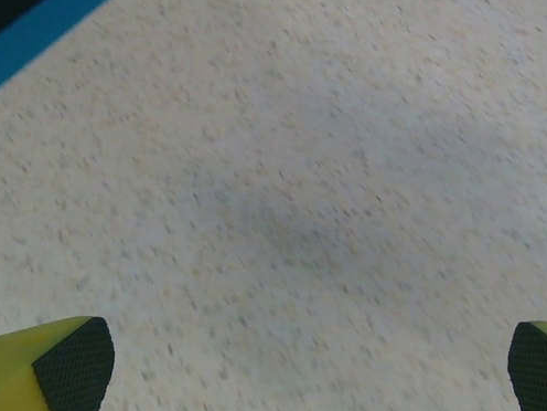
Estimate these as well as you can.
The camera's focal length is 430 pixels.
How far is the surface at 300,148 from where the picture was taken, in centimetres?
26.6 centimetres
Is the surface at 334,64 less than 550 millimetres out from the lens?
yes
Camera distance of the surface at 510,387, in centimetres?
21.0 centimetres
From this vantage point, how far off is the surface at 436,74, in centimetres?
29.0 centimetres
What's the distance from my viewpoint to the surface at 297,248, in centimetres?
24.0 centimetres
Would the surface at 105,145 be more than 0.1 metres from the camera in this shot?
yes
